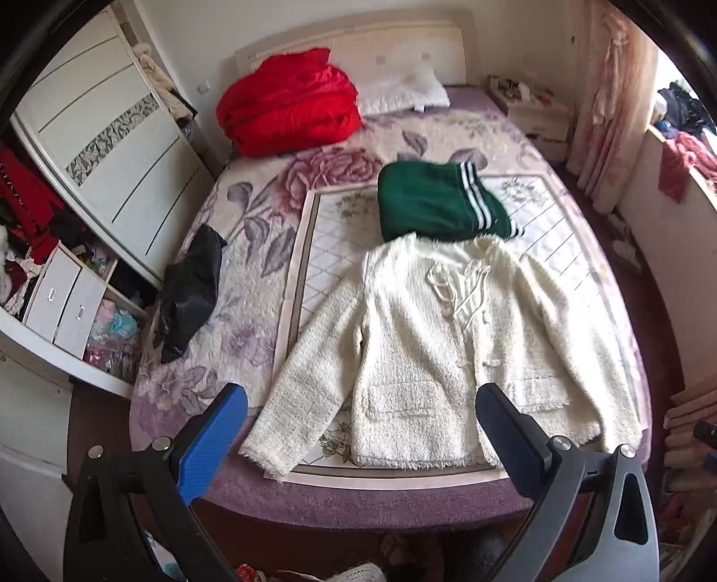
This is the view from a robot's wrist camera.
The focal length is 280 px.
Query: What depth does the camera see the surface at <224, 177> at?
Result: About 1158 millimetres.
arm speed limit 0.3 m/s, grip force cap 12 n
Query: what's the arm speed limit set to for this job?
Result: 0.3 m/s
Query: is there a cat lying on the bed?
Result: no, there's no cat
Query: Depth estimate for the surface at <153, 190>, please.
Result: About 1181 millimetres.
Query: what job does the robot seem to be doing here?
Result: it looks like it's folding clothes laid out on a bed.
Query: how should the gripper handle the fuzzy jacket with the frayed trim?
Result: pinch gently, don't snag the threads
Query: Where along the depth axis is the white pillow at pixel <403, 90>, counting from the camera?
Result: About 1122 millimetres.
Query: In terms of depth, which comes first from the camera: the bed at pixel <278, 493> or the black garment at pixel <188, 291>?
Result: The bed.
